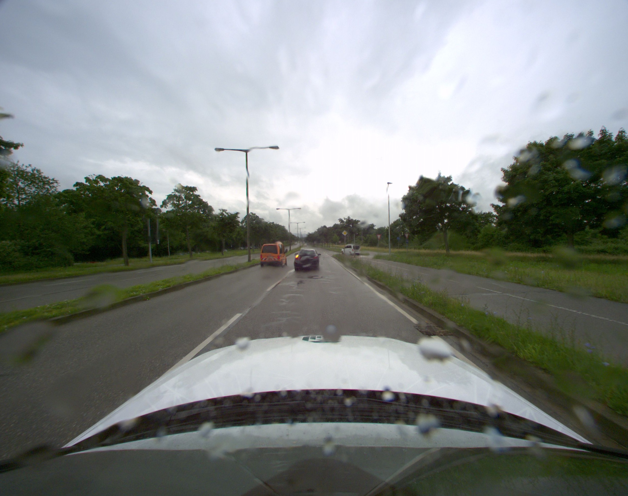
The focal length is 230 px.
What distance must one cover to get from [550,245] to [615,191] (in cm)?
3831

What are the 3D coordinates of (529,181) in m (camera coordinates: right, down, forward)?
(19.87, -6.06, 22.11)

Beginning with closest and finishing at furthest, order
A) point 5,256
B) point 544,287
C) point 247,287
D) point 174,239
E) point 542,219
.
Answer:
point 544,287, point 247,287, point 5,256, point 542,219, point 174,239

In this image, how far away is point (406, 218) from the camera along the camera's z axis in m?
34.8

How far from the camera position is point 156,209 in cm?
2411

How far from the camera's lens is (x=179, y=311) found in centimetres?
576

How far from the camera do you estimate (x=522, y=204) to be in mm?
22268

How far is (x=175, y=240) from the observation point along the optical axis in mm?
61825

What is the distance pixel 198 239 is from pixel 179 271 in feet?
239

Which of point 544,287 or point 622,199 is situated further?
point 622,199

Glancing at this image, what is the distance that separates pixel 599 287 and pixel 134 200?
28.5 m

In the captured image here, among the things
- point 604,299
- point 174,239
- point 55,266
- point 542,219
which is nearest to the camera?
point 604,299

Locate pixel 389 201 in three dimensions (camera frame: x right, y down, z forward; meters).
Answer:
(8.10, -5.13, 26.82)

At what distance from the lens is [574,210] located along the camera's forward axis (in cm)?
2002

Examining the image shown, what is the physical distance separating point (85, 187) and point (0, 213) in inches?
305

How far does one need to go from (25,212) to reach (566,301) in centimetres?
3737

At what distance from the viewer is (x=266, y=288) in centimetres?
866

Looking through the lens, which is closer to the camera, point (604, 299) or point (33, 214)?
point (604, 299)

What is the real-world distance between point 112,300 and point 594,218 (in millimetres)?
35527

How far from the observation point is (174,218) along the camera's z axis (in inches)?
1228

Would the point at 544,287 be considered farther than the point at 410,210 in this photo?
No

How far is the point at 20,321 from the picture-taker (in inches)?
170

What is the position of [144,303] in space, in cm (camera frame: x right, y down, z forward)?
(-489, 158, 659)
